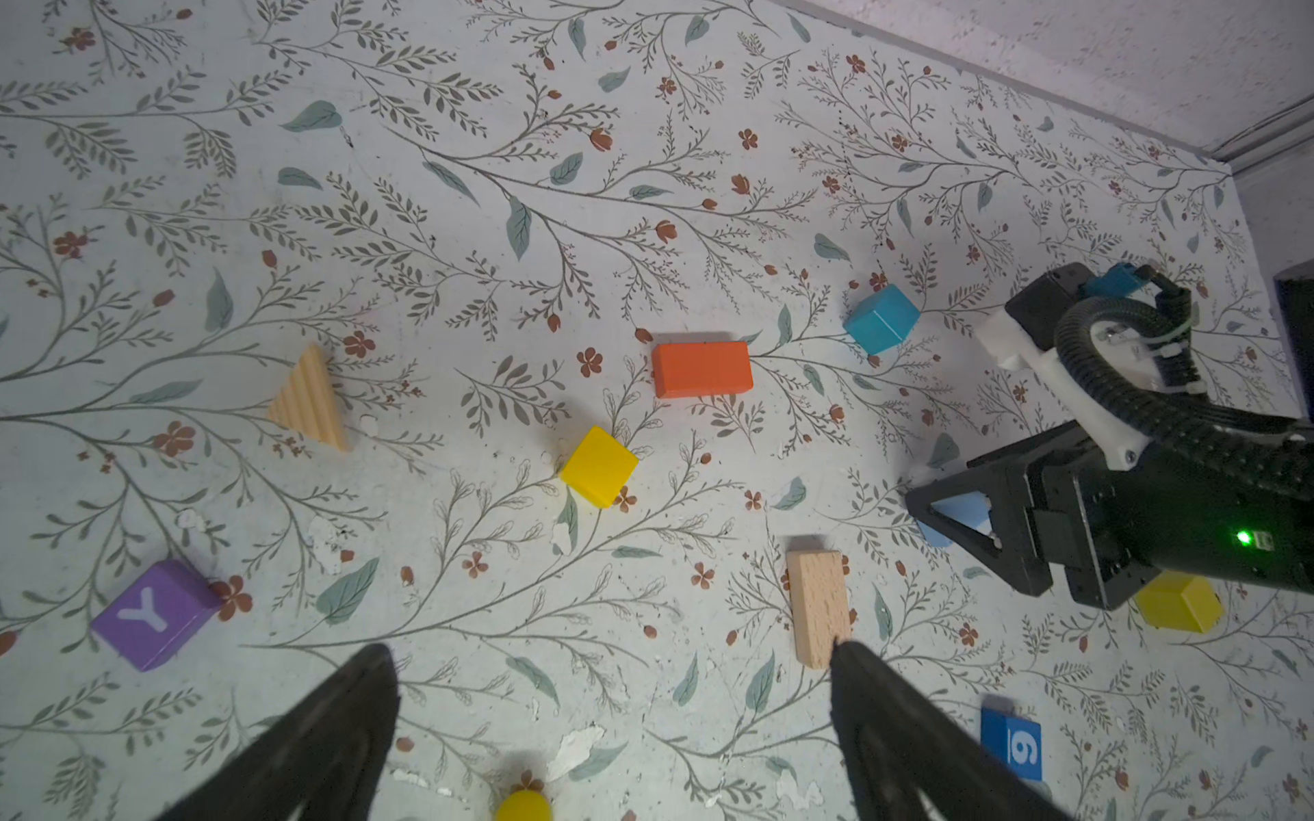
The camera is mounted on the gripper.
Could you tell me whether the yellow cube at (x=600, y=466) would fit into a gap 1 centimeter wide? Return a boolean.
False

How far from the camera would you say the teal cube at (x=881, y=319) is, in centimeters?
Close to 31.0 centimeters.

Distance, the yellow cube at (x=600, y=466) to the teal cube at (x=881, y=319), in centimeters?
Estimated: 21.6 centimeters.

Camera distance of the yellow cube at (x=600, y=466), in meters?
The depth is 0.241 meters.

